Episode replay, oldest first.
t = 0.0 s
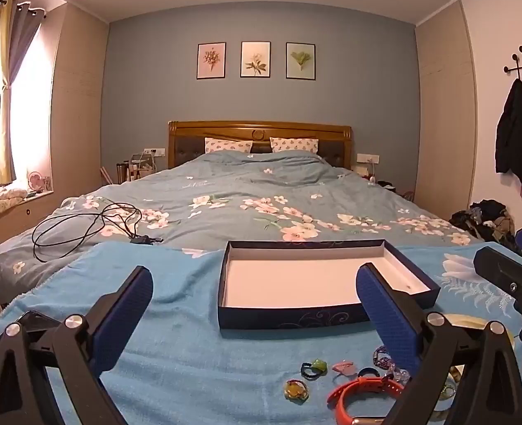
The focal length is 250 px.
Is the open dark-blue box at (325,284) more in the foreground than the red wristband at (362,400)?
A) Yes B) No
B

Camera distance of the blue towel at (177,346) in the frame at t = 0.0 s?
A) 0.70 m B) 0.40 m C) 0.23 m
C

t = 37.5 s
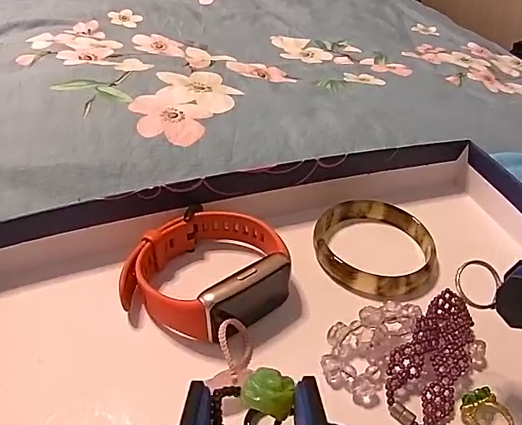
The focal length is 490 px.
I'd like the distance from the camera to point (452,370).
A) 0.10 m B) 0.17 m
B

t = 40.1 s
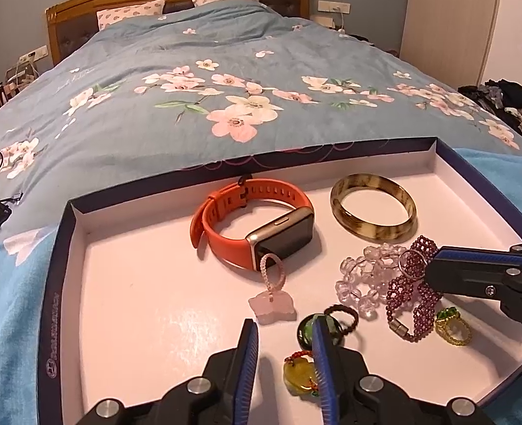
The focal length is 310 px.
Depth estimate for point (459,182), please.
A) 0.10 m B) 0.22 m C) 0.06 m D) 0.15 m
B

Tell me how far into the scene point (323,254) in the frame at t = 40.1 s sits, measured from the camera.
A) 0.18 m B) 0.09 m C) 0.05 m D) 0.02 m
A

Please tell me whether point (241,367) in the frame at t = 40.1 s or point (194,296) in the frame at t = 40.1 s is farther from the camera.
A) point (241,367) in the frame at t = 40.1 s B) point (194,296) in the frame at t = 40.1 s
B

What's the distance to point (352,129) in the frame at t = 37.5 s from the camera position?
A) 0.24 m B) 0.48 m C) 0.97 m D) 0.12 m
B

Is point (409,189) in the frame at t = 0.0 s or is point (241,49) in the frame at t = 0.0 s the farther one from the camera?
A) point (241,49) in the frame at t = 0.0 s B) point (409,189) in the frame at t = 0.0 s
B

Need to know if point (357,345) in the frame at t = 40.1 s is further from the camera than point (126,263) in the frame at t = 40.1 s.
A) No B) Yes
A

